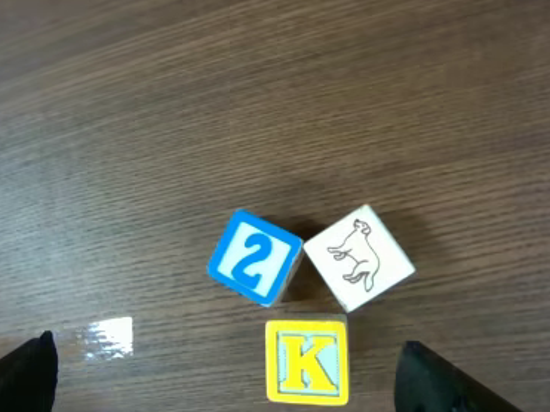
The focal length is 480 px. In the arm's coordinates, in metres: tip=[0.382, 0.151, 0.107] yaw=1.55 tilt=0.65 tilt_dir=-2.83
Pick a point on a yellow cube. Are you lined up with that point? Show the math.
Yellow cube: pixel (307, 343)
Spot straight below the gripper: (280, 323)
Error right in the picture ~ 0.010 m
Error up in the picture ~ -0.007 m
Picture right, in the arm's axes = (cos(yaw), sin(yaw)) = (cos(1.55), sin(1.55)) = (0.021, 1.000)
Picture up, in the arm's axes = (-sin(yaw), cos(yaw)) = (-1.000, 0.021)
Move = error right * picture right + error up * picture up = 0.010 * (0.021, 1.000) + (-0.007) * (-1.000, 0.021) = (0.007, 0.010) m
New position = tip + move = (0.382, 0.151) + (0.007, 0.010) = (0.389, 0.161) m
Distance to move = sqrt(0.007**2 + 0.010**2) = 0.012 m
Lined up (within 0.02 m)? 0.012 < 0.02, so yes
